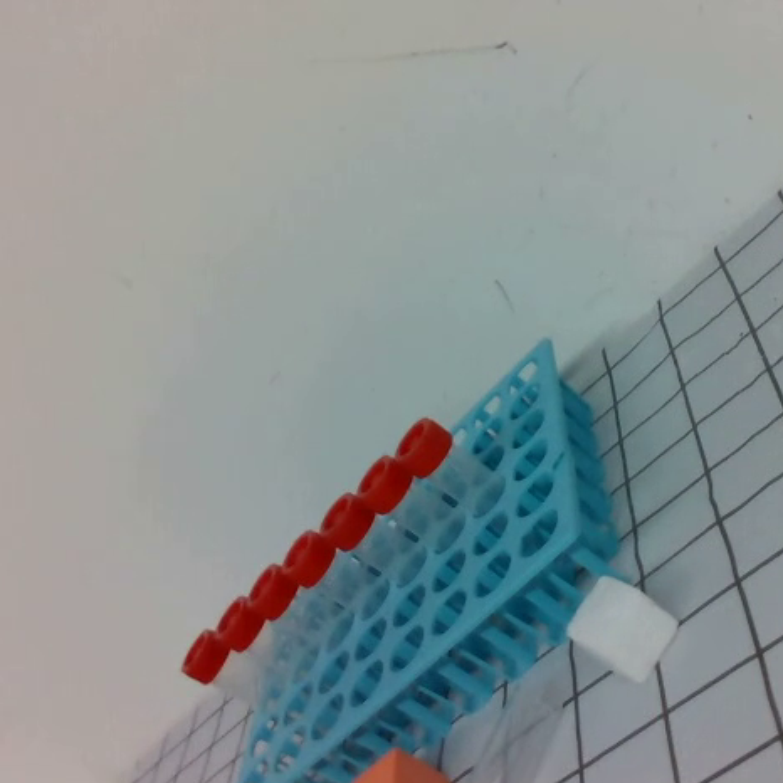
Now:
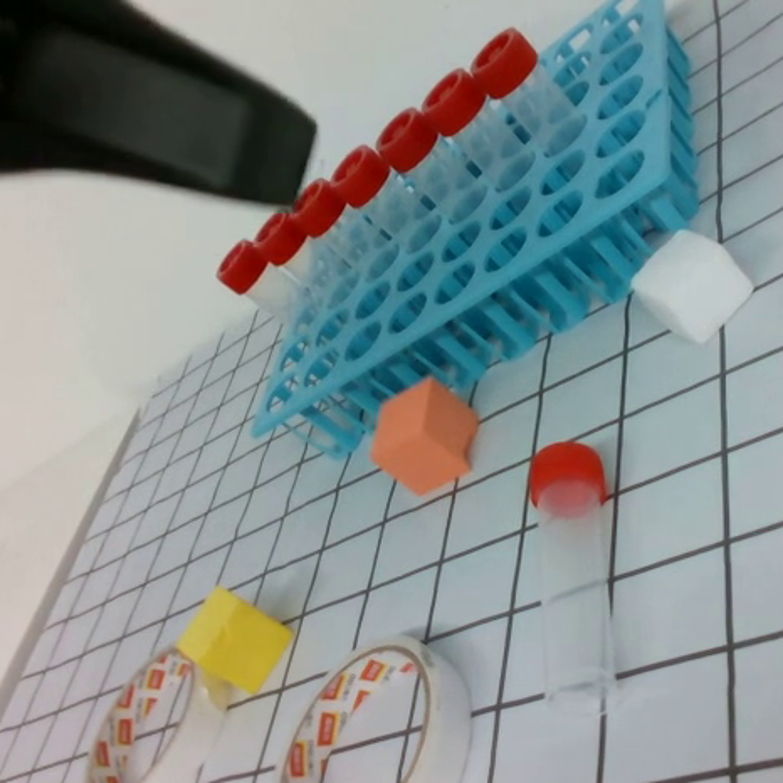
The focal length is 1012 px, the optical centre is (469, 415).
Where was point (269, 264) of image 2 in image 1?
[232, 651]
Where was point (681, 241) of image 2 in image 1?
[604, 588]
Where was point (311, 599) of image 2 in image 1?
out of view
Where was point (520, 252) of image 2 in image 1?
[462, 614]
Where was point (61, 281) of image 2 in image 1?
[34, 680]
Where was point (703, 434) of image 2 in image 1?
[657, 779]
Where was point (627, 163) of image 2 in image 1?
[547, 518]
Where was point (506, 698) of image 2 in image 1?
out of view
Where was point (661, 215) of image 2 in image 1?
[583, 563]
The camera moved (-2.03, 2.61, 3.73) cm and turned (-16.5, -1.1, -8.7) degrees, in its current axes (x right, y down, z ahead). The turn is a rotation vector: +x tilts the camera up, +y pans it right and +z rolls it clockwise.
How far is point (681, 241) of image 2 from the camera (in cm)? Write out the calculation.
Match in image 1: (604, 588)
Lens distortion: small
Without the rotation = (604, 588) rotated by (16.5, 1.1, 8.7) degrees = (617, 315)
Parallax in y = 315 - 241 = 74 px
Pixels from centre = 315 - 415 = -100 px
Depth = (focal length * move down - pixels from centre * move ahead) / parallax = (1012 * 2.61 - (-100) * 3.73) / 74 = (2641.32 - (-373)) / 74 = 3014.32 / 74 = 40.7 cm
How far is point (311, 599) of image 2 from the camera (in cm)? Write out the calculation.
Match in image 1: out of view, so can't triangulate
Estimated depth ~ 49.1 cm
